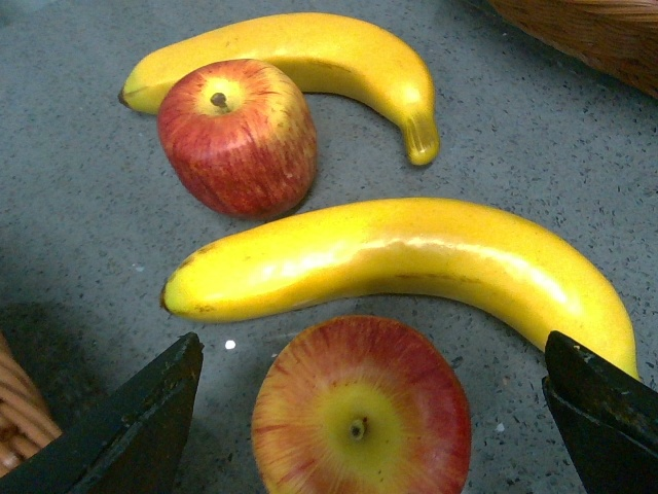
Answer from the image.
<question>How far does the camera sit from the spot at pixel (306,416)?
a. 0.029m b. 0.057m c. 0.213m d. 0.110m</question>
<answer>d</answer>
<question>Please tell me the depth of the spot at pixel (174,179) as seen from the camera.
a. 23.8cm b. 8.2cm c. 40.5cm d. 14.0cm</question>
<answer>a</answer>
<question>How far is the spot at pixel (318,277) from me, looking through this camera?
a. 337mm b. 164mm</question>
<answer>b</answer>
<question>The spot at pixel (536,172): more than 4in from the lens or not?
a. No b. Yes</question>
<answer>b</answer>
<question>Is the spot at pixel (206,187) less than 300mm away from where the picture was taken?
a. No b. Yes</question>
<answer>b</answer>
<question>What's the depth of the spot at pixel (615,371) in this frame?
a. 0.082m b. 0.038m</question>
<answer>a</answer>
